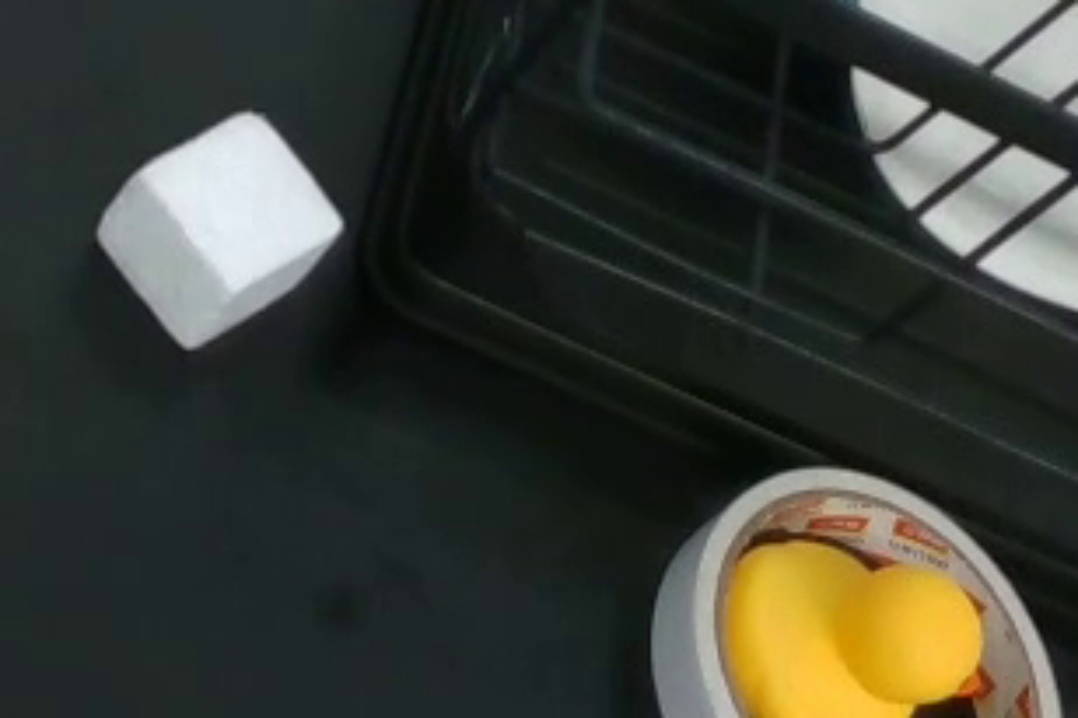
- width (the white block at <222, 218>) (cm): 4.5
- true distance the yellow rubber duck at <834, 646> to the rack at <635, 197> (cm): 12.6
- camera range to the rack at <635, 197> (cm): 52.6
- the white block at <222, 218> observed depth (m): 0.448
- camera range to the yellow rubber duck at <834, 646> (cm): 46.3
